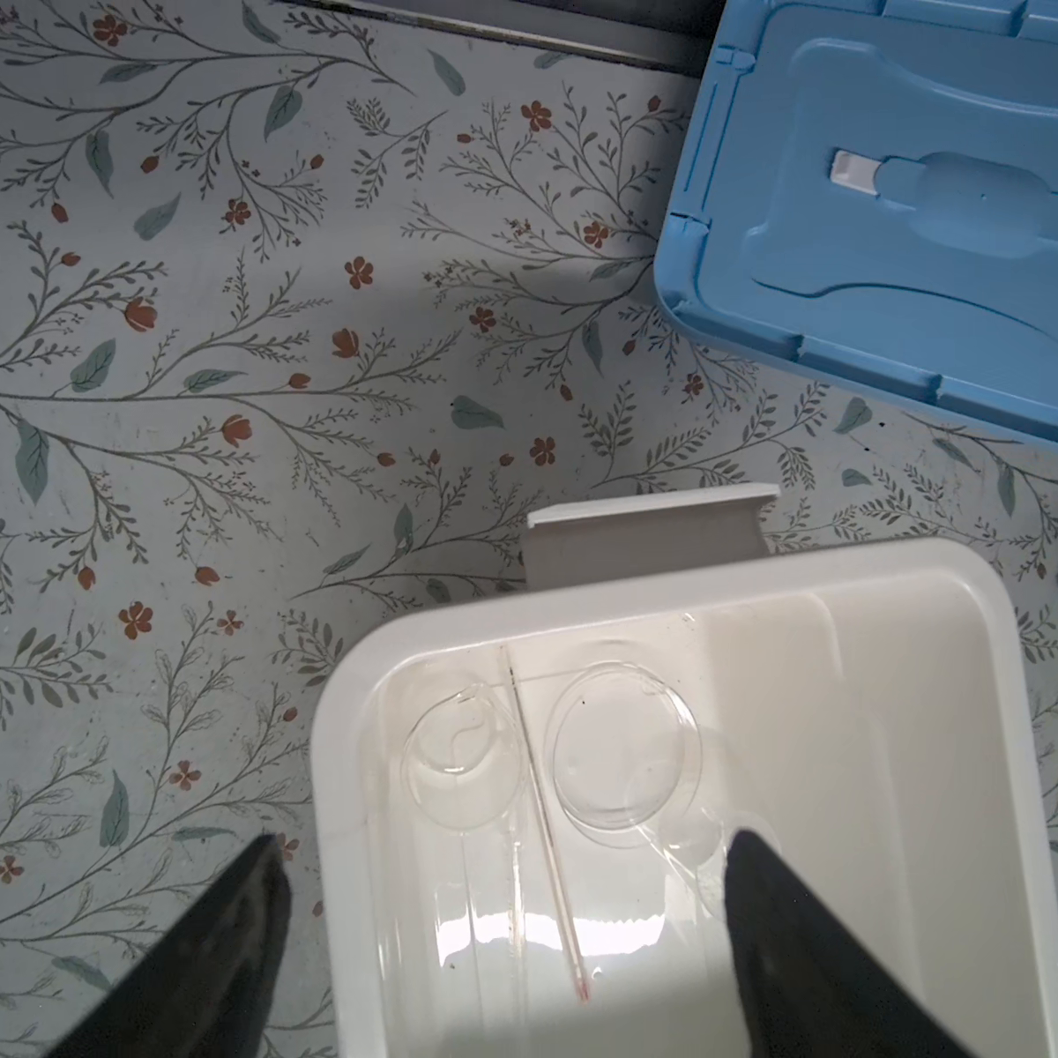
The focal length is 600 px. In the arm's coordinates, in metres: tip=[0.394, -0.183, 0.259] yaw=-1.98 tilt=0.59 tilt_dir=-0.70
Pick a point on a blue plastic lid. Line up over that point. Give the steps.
Blue plastic lid: pixel (1005, 211)
Going straight down, the gripper lands at: (414, 673)
Gap right in the picture ≈ 0.300 m
Gap up in the picture ≈ 0.225 m
Picture right, in the arm's axes = (cos(yaw), sin(yaw)) = (cos(-1.98), sin(-1.98)) = (-0.398, -0.917)
Picture up, in the arm's axes = (-sin(yaw), cos(yaw)) = (0.917, -0.398)
Move = gap right × picture right + gap up × picture up = 0.300 × (-0.398, -0.917) + 0.225 × (0.917, -0.398) = (0.087, -0.365) m
Target = tip + move = (0.394, -0.183) + (0.087, -0.365) = (0.481, -0.548) m
Distance to move = √(0.087² + (-0.365)²) = 0.375 m
Lined up to begin with (within 0.02 m)? 0.375 ≥ 0.02, so no
